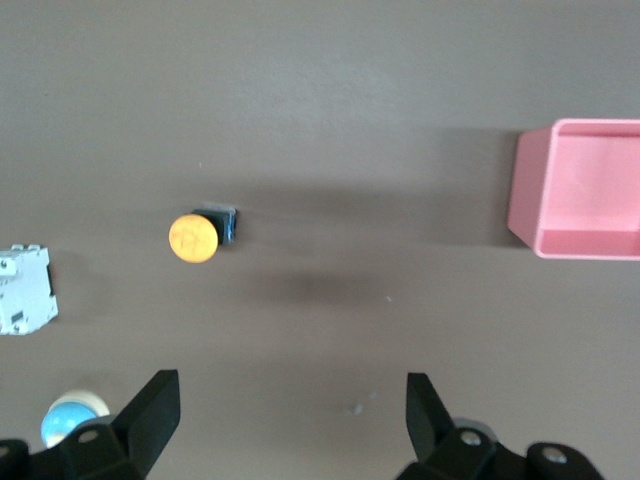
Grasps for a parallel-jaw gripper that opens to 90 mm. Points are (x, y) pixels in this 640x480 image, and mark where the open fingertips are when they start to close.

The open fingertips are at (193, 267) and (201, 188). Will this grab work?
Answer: Yes

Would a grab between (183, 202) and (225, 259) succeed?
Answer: Yes

